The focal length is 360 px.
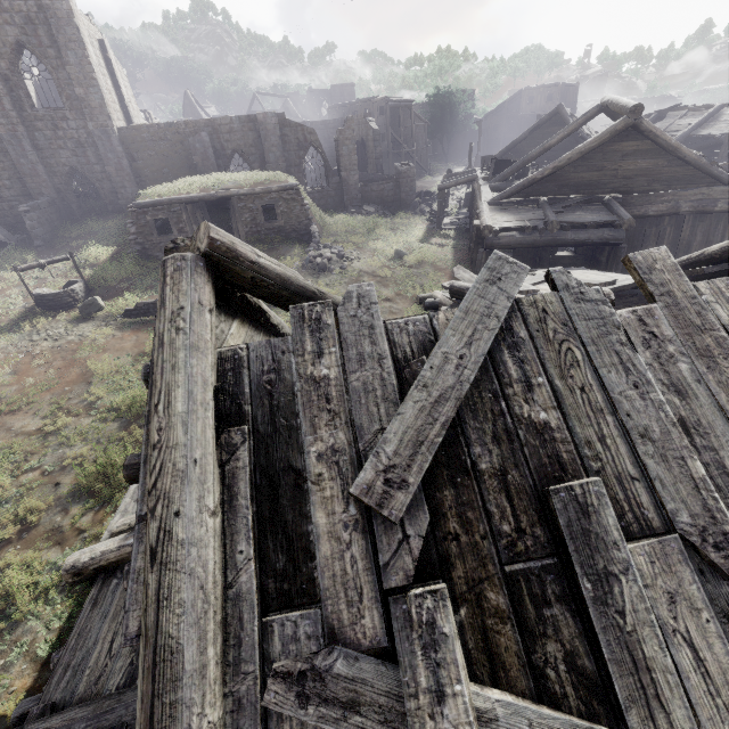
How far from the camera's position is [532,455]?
268cm

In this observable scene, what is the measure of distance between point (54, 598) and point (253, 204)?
59.5 feet

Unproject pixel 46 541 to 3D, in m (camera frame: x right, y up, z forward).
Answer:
(-7.12, -3.96, 8.15)

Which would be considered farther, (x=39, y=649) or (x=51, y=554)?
(x=51, y=554)

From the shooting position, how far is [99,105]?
2175 centimetres

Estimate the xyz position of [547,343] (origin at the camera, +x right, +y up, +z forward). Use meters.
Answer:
(1.53, 0.18, 3.05)

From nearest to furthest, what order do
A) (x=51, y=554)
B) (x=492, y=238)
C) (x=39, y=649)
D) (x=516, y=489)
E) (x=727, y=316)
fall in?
(x=516, y=489) → (x=727, y=316) → (x=39, y=649) → (x=51, y=554) → (x=492, y=238)

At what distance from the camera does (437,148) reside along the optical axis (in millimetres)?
71312

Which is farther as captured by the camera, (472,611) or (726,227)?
(726,227)

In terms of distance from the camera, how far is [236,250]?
133 inches

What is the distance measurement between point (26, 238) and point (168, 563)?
93.8ft

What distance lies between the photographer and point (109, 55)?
24500 millimetres

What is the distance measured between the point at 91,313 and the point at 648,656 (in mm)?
19621

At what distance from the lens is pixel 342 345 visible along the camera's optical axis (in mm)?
3045

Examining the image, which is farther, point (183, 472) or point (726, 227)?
point (726, 227)

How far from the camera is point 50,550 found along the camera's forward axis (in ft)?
26.2

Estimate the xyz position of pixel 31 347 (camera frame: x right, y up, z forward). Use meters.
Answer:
(-13.17, 0.65, 14.41)

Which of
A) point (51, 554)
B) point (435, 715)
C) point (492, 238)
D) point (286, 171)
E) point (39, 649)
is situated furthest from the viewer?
point (286, 171)

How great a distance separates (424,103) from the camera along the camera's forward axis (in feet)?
262

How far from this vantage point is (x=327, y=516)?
2.53 meters

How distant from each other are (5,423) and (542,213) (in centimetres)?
1922

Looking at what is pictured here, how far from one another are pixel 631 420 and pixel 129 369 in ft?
48.7

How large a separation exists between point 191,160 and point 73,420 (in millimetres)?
20600
